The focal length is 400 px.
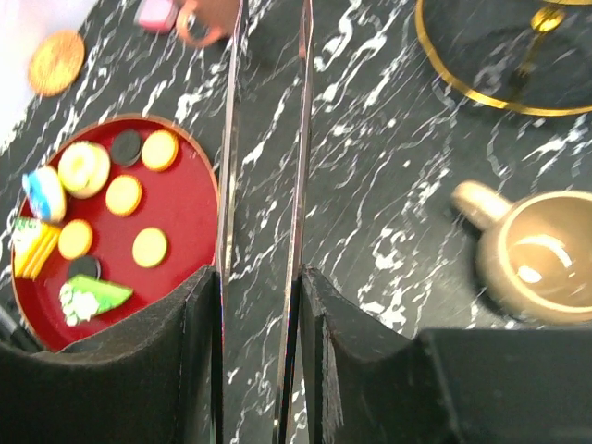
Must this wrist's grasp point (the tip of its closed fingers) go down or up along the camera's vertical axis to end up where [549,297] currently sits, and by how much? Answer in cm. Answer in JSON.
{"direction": "down", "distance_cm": 4.3}

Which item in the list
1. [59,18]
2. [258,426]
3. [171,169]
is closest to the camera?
[258,426]

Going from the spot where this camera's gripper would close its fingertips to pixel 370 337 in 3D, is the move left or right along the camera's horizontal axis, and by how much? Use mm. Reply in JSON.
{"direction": "right", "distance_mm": 30}

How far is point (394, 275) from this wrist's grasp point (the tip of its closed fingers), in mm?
270

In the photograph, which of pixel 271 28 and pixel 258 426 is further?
pixel 271 28

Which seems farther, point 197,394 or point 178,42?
point 178,42

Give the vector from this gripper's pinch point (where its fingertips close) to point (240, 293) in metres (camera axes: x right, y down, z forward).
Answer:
(-0.046, 0.058, 0.283)

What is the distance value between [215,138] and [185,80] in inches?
3.95

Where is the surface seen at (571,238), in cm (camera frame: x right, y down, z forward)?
(21.4, 1.3, 32.0)

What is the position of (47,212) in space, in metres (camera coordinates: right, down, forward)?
(-0.308, -0.012, 0.479)

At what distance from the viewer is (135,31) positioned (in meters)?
0.56

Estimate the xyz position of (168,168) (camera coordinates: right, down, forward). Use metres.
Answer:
(-0.158, -0.066, 0.489)

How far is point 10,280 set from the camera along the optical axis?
525 mm

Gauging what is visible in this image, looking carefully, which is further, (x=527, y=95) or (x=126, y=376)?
(x=527, y=95)

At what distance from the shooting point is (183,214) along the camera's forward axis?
469mm

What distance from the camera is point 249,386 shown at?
0.41 meters

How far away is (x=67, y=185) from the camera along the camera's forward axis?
49.0 cm

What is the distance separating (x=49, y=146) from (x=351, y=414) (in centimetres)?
63.4

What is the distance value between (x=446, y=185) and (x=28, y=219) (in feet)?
1.63

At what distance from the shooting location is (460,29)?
43.0 centimetres

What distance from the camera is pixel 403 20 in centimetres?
45.3

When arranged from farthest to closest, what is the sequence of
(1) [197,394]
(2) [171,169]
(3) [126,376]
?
(2) [171,169] > (1) [197,394] > (3) [126,376]

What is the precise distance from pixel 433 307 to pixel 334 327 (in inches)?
12.62

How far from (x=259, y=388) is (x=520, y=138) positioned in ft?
1.16

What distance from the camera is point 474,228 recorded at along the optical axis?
385 mm

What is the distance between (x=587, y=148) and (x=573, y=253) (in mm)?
112

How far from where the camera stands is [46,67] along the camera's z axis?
0.59 m
